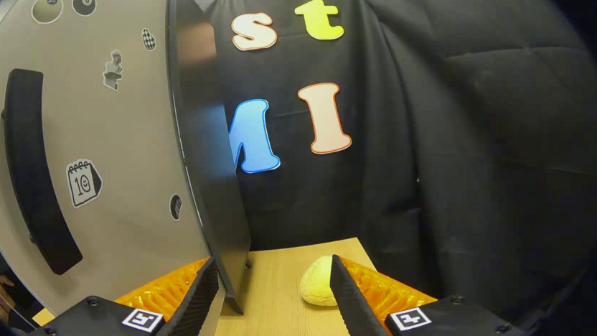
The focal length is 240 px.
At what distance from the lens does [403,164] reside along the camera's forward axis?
0.77 meters

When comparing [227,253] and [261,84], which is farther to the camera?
[261,84]

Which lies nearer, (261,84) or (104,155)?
(104,155)

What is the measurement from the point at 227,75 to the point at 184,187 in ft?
2.02

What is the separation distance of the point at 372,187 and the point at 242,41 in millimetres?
828

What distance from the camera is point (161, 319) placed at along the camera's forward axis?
0.06 meters

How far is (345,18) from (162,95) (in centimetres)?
89.9

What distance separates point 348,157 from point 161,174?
2.233ft

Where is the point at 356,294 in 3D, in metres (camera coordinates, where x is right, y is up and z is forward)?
(0.031, -0.070, 0.095)

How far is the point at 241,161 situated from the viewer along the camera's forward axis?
790 mm

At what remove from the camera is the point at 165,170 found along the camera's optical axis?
0.962ft

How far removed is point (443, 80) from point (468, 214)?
1.579 ft

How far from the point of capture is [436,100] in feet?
2.06

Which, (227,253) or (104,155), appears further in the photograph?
(227,253)

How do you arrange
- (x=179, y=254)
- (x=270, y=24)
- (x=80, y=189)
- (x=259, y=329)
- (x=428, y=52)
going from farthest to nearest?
1. (x=270, y=24)
2. (x=428, y=52)
3. (x=259, y=329)
4. (x=179, y=254)
5. (x=80, y=189)

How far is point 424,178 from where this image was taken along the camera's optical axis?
708 mm

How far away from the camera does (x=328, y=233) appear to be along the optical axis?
0.87 m

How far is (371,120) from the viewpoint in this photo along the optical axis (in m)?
0.81

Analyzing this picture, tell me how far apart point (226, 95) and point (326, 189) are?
1.790ft

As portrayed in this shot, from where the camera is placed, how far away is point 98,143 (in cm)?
15.8

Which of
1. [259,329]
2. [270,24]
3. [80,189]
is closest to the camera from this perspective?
[80,189]

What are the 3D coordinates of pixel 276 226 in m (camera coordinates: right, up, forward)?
(-0.080, -0.254, 0.848)

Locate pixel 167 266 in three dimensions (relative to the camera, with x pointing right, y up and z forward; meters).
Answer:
(-0.168, -0.149, 0.241)
